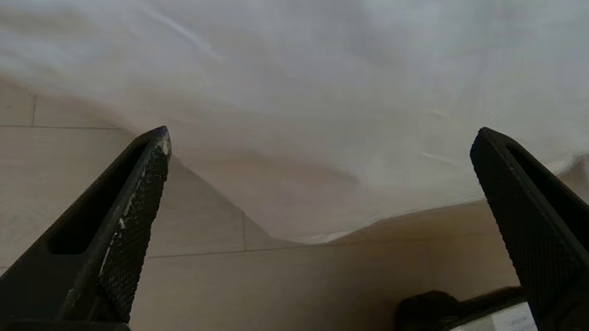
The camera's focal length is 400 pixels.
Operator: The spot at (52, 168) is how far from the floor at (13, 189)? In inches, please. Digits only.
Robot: 2.1
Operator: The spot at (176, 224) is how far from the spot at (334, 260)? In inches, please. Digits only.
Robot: 10.9
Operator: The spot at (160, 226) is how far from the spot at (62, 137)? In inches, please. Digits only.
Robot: 7.8
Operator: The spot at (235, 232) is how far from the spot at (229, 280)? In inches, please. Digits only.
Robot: 3.2
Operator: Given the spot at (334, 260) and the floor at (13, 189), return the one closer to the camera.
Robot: floor at (13, 189)
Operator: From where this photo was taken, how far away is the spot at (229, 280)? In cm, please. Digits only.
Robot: 65.3
